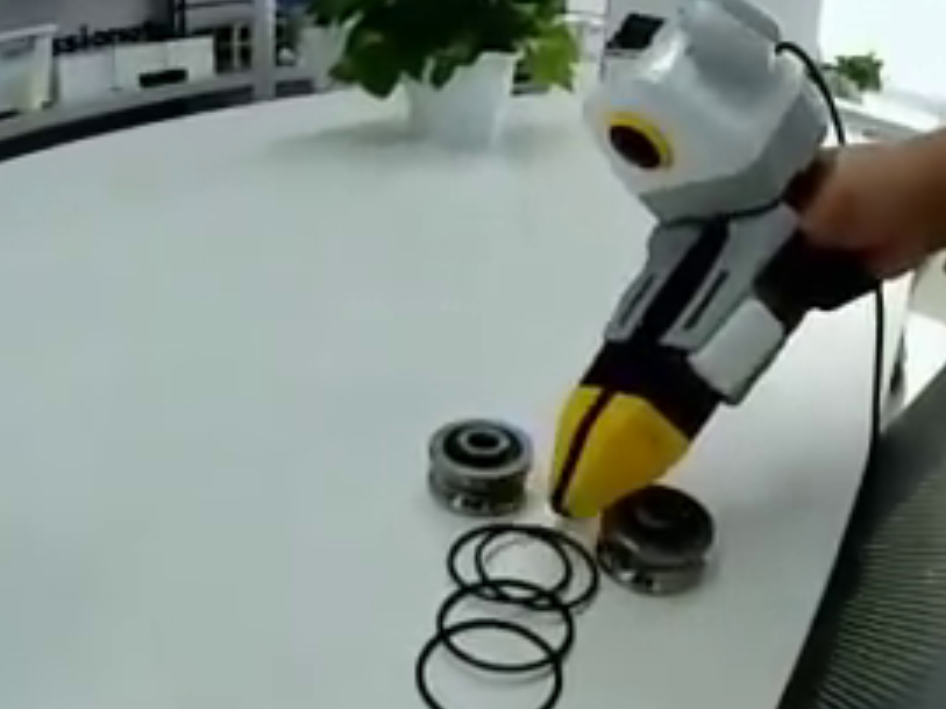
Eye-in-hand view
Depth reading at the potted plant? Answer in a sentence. Relative to the camera, the potted plant sits at a depth of 0.804 meters.
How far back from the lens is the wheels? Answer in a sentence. Seen from the camera, the wheels lie at a depth of 0.279 meters.
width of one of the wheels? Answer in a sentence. The estimated width of one of the wheels is 0.039 meters.
